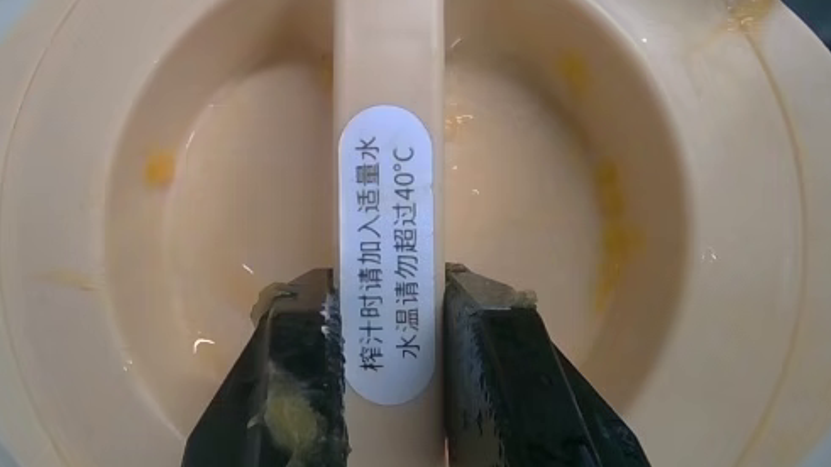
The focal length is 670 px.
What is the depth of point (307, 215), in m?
0.117
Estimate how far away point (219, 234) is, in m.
0.120
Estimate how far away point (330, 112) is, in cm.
11.8
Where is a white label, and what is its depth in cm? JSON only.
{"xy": [386, 164], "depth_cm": 9.6}
